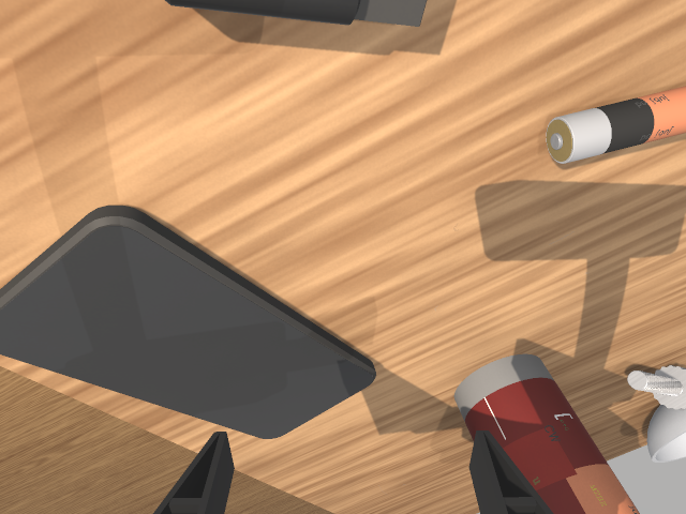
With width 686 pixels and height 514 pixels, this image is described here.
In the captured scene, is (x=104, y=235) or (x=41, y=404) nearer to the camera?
(x=104, y=235)

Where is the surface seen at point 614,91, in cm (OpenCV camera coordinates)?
(8.4, -5.1, 14.4)

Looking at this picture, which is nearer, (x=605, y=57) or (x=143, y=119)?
(x=143, y=119)

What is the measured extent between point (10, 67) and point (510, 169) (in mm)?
140

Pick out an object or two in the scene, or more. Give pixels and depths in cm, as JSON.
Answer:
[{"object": "bolt", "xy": [662, 386], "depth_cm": 29.1}, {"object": "phone", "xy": [173, 329], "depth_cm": 15.7}, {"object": "battery", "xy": [617, 125], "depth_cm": 13.7}]

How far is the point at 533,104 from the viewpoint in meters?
0.140

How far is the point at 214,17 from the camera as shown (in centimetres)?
10.2

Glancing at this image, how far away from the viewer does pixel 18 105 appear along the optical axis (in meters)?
0.104

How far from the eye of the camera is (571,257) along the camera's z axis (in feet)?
0.659

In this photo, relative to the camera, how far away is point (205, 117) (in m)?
0.117

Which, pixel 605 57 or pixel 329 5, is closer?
pixel 329 5

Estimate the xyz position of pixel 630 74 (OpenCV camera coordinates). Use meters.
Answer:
(0.087, -0.055, 0.141)

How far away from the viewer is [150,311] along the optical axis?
148 millimetres

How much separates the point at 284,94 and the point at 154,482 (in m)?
2.577

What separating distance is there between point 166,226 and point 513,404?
0.617 ft

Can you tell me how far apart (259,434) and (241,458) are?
0.045 meters

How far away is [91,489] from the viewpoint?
2.145 meters

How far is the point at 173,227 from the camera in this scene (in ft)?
0.453
